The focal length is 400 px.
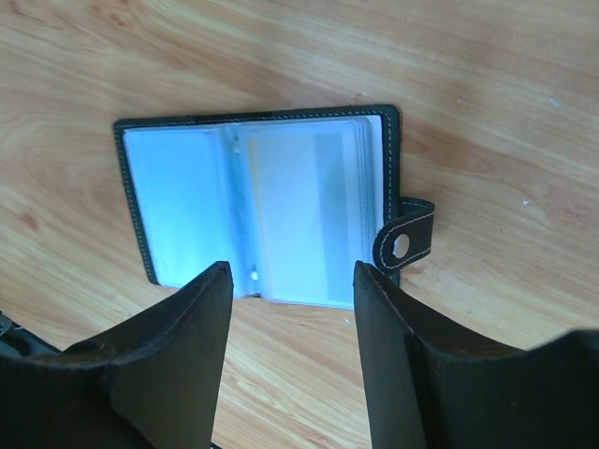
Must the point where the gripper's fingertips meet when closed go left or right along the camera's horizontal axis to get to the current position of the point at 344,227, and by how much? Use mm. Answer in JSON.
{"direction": "right", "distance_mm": 30}

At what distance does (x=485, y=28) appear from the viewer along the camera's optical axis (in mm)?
151

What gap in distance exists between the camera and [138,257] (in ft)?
0.852

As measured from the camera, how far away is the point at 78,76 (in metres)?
0.224

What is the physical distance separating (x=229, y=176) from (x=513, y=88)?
130mm

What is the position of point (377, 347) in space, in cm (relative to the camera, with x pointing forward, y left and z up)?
(10.2, -2.0, -3.1)

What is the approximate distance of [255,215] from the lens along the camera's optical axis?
206 millimetres

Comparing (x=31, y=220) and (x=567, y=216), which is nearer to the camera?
(x=567, y=216)

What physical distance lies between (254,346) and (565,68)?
0.697 feet

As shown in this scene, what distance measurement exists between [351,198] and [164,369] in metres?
0.128

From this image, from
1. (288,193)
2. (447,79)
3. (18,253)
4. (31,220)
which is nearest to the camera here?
(447,79)

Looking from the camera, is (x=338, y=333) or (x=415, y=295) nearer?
(x=415, y=295)

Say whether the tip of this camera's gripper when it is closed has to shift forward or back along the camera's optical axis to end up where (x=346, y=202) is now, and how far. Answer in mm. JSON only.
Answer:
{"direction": "forward", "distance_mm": 37}

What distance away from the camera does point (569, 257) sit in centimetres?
17.0

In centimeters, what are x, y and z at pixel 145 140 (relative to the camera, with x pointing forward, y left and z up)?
(21.3, 8.3, 4.5)

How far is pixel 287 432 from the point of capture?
0.271 metres

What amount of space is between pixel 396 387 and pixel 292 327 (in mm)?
156

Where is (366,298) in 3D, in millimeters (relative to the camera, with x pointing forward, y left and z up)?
(117, -19, -22)

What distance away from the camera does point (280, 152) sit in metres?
0.189

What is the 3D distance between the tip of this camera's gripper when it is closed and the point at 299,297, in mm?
70

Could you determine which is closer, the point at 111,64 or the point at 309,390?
the point at 111,64

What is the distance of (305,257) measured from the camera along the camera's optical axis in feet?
0.672

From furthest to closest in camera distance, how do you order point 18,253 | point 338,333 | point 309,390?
1. point 18,253
2. point 309,390
3. point 338,333

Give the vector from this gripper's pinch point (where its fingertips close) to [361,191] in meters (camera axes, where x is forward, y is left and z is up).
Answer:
(0.033, -0.037, 0.032)

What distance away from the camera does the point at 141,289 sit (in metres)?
0.270

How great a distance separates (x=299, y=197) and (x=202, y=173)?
0.178 feet
